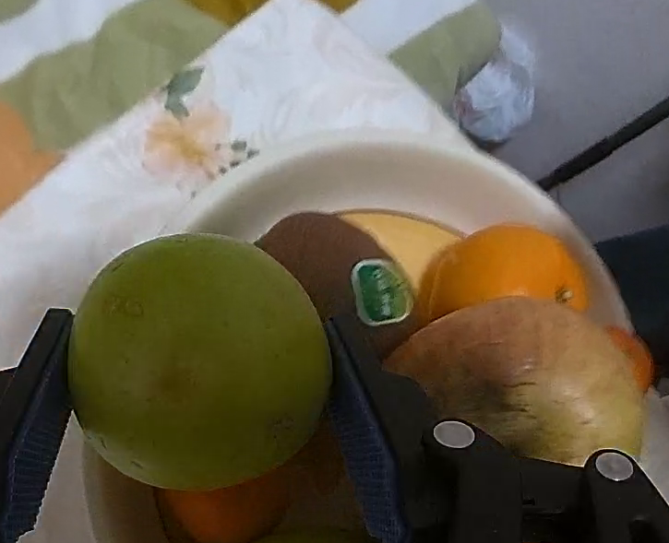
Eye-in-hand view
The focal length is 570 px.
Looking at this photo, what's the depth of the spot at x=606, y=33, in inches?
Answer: around 23.3 inches
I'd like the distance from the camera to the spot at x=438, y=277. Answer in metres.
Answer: around 0.191 metres
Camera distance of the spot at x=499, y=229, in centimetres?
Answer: around 18.6 centimetres
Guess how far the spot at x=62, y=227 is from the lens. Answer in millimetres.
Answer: around 185 millimetres
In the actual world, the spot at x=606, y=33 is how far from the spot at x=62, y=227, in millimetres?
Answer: around 651 millimetres
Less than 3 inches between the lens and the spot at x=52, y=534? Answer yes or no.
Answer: no
